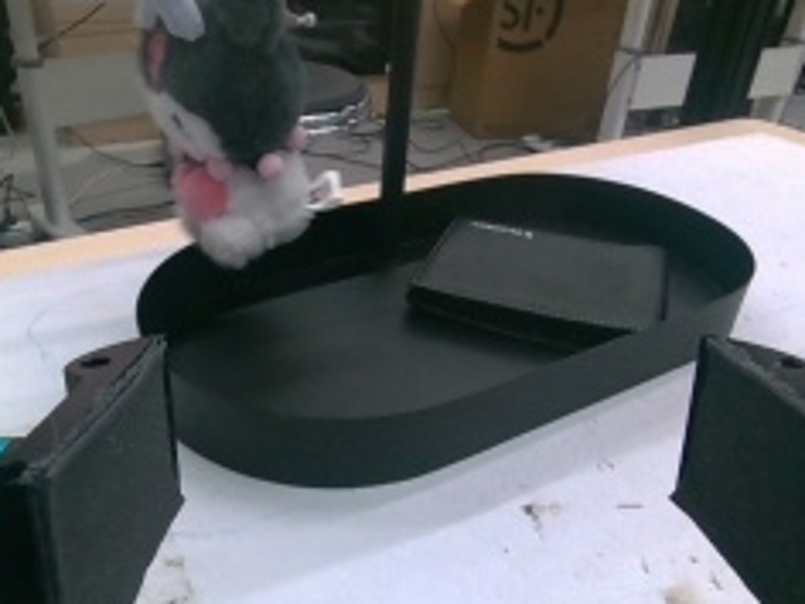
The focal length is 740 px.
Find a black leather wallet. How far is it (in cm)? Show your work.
Pixel: (554, 288)
Edges: (424, 268), (663, 305)
Size in pixels = √((663 - 424)² + (305 - 268)²) = 242 px
Physical size ≈ 11.0 cm
Depth = focal length × physical size / size in pixels = 740 × 11.0 / 242 = 33.6 cm
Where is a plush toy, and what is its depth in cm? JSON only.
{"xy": [230, 179], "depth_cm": 27.9}
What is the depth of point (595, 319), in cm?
32.2
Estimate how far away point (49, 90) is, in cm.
161.4
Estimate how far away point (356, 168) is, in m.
2.22
